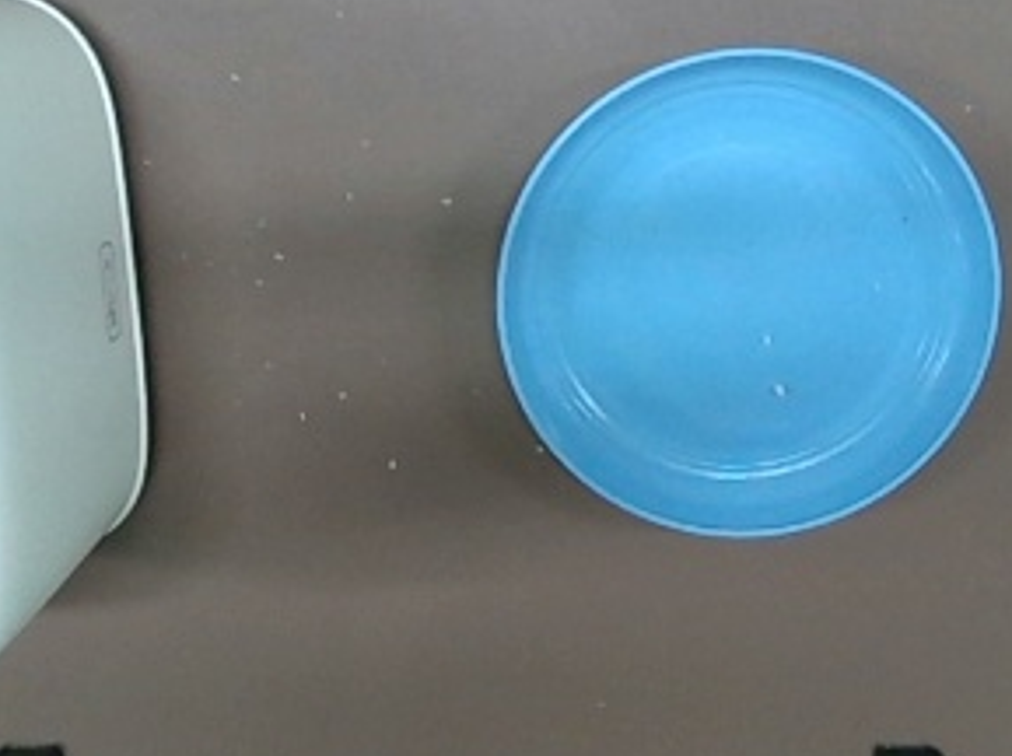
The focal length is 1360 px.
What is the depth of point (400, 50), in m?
0.54
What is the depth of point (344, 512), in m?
0.58
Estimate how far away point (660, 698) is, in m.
0.60
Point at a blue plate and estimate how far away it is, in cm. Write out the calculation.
Location: (747, 288)
Endpoints: (498, 292), (999, 292)
Apparent size = 999 - 498 = 501 px
Actual size ≈ 19.8 cm
Distance = focal length × actual size / apparent size = 1360 × 19.8 / 501 = 53.7 cm
